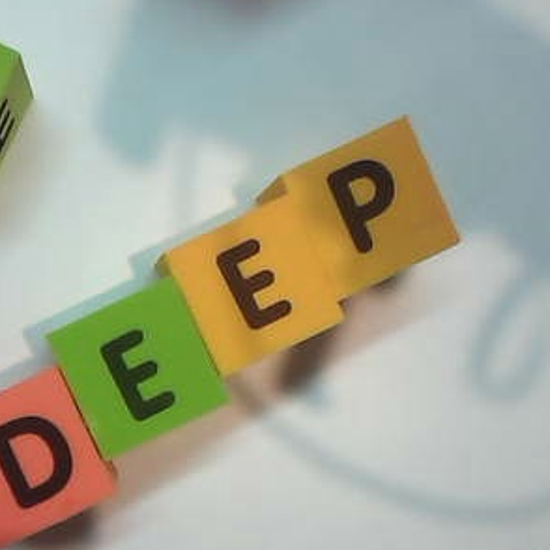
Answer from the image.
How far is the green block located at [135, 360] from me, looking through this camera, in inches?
11.9 inches.
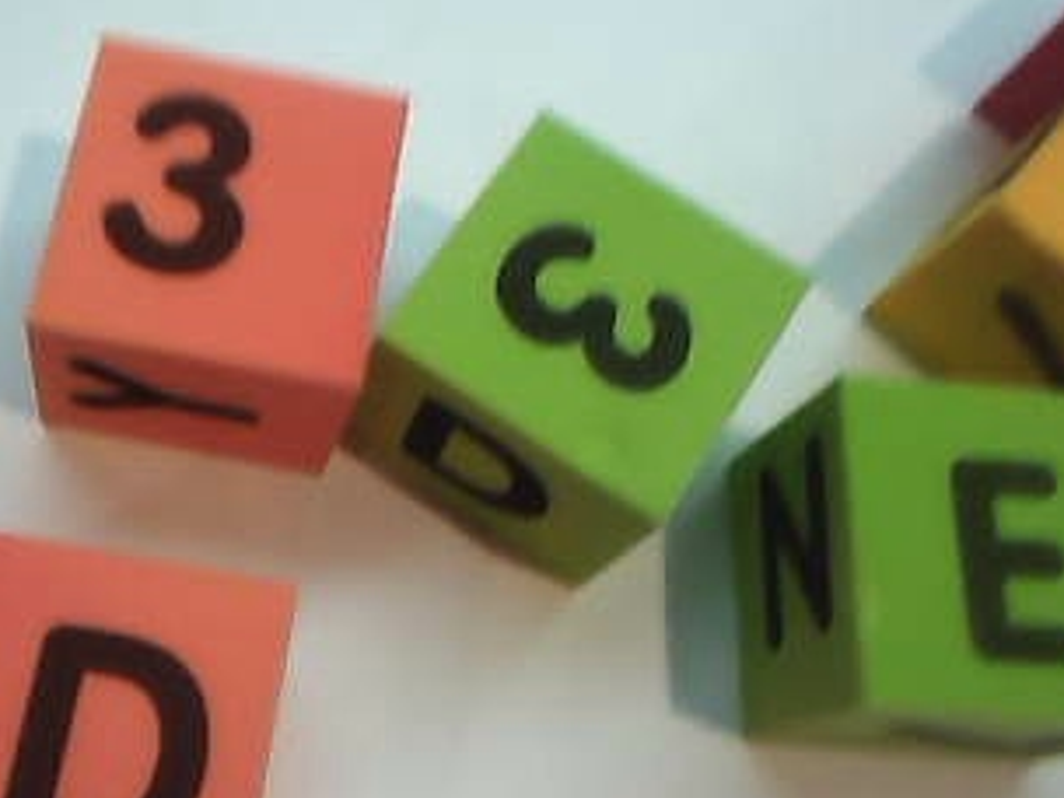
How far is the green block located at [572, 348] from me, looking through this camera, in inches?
9.4 inches.
